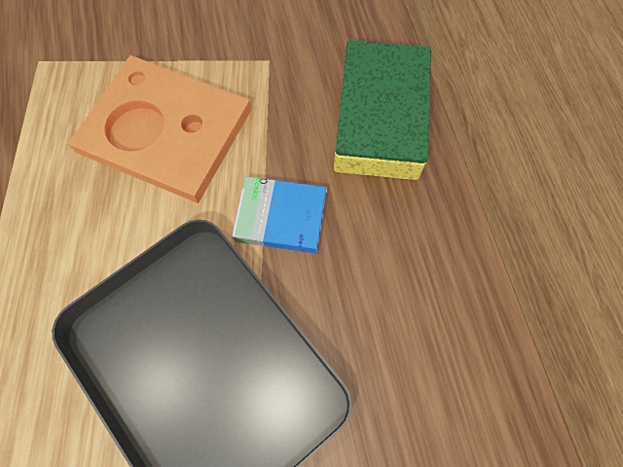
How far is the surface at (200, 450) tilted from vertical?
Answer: 90°.
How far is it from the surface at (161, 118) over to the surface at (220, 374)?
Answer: 8 inches.
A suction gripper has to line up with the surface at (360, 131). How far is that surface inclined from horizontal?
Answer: 0°.
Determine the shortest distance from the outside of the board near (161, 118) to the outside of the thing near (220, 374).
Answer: 1 inch.
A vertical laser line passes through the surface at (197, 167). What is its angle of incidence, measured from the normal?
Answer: 0°.
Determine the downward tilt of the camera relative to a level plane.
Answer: 69°.
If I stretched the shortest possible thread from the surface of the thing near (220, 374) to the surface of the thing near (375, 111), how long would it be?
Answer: 4 inches.
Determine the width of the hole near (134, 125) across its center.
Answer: 2 inches.
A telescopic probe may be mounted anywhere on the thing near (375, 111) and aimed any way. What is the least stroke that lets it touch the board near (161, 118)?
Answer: 3 inches.
